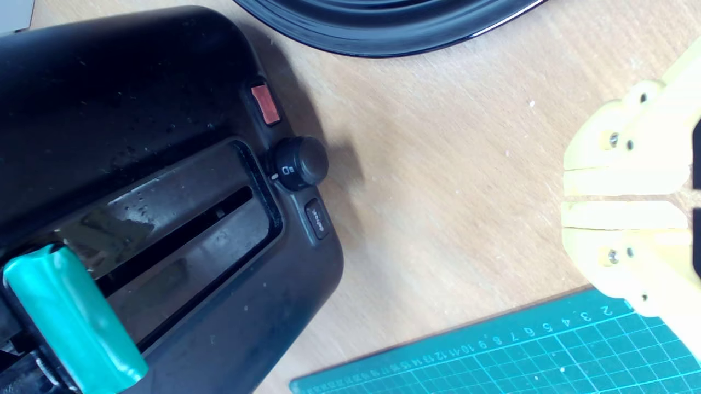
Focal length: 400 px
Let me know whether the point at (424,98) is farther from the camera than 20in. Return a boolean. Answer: False
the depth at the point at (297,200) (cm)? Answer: Approx. 28.6cm
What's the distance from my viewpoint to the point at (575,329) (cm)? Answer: Approx. 29.8cm
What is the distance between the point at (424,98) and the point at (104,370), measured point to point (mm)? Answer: Approx. 239mm
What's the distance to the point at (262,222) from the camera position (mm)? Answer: Approx. 258mm
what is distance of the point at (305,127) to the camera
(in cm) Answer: Approx. 34.3cm
